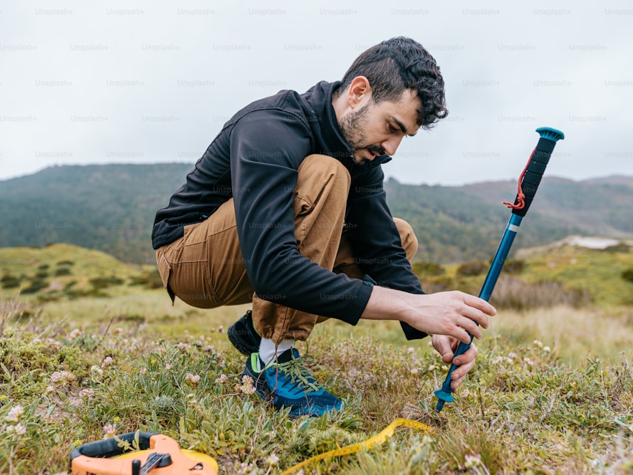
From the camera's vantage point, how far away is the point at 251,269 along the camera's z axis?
7.13 feet

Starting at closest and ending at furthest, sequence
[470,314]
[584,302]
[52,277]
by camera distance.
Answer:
[470,314] < [584,302] < [52,277]

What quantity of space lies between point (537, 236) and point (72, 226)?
46357 millimetres

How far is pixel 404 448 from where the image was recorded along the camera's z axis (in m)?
1.87

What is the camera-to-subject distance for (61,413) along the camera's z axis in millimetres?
2407

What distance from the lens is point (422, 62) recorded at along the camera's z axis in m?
2.65

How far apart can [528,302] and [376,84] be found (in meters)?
9.97

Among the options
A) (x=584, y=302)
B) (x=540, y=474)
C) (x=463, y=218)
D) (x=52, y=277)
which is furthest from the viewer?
(x=463, y=218)

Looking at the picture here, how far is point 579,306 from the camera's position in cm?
1158

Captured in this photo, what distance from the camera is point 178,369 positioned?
2.72m

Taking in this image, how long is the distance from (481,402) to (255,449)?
1.29 metres

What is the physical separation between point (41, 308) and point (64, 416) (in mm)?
4311

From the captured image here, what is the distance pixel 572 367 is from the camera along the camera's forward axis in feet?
10.9

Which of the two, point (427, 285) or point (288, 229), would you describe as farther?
point (427, 285)

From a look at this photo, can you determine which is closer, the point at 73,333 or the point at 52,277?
the point at 73,333

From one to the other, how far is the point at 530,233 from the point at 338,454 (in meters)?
51.5

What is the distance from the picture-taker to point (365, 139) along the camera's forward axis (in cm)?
272

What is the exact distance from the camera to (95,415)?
89.2 inches

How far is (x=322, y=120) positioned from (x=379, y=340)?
2317 millimetres

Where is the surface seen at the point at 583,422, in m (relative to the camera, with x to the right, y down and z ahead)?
(1.32, 0.92, 2.37)

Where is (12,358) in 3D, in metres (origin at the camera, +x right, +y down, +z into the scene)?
(-1.85, 0.74, 2.81)

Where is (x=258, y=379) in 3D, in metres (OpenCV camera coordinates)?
(-0.32, 0.79, 2.60)

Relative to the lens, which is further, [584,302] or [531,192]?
[584,302]
